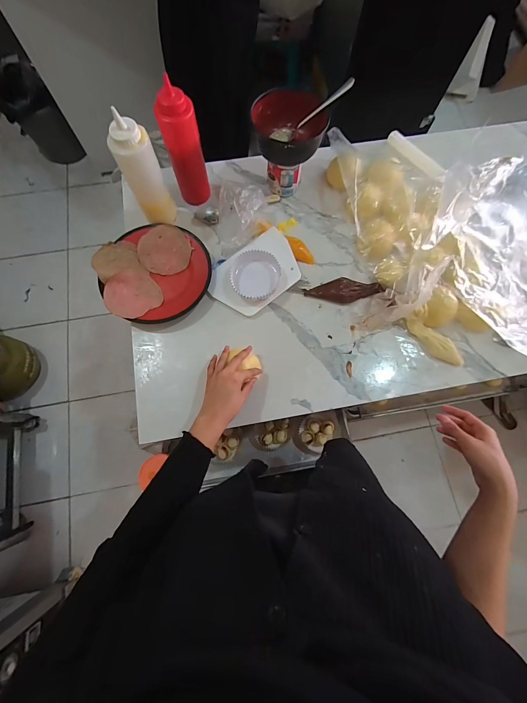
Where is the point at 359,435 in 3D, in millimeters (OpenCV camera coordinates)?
(454, 395, 1382)

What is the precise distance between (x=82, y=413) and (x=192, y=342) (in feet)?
3.37

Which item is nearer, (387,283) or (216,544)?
(216,544)

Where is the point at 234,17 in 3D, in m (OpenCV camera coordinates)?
(-0.083, -0.939, 0.823)

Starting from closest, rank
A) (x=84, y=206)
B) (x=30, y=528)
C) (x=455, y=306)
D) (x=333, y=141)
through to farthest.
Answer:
(x=455, y=306) < (x=333, y=141) < (x=30, y=528) < (x=84, y=206)

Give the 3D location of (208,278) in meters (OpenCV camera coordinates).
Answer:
(-0.109, -0.144, 0.576)

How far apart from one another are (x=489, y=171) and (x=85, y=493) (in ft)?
5.55

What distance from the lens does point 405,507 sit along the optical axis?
1.27 metres

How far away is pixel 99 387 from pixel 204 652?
4.764 ft

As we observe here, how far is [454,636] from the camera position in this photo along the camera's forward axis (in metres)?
0.17

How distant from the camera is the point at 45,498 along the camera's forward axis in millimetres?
1282

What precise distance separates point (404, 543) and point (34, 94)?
2.26 metres

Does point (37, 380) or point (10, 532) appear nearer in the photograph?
point (10, 532)

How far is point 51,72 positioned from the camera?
121.1 centimetres

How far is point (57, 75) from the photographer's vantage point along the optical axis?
1.22m

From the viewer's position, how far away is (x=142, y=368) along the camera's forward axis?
1.824 feet

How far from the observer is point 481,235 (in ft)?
1.92

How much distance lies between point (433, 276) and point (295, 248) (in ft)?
0.86

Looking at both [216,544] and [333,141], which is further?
[333,141]

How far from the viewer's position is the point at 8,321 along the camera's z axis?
4.767 feet

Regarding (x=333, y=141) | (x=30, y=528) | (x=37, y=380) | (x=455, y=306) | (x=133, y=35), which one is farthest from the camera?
(x=37, y=380)

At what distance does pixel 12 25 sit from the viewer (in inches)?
41.57

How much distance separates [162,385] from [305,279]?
1.158 feet
